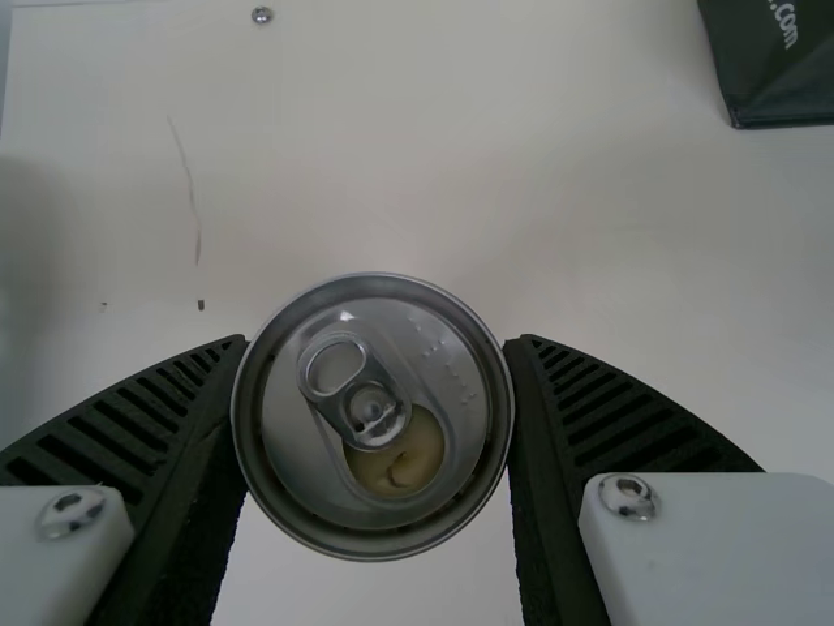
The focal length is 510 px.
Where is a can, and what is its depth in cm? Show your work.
Pixel: (372, 397)
Opposite edges: (348, 559), (395, 276)
Size in the image = sqrt((395 - 348)^2 + (559 - 276)^2) = 287 px
Physical size: about 5.8 cm
Depth = focal length * physical size / size in the image = 510 * 5.8 / 287 = 10.3 cm
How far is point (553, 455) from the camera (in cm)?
8.6
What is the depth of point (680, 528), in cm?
6.3
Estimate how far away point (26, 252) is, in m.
0.306
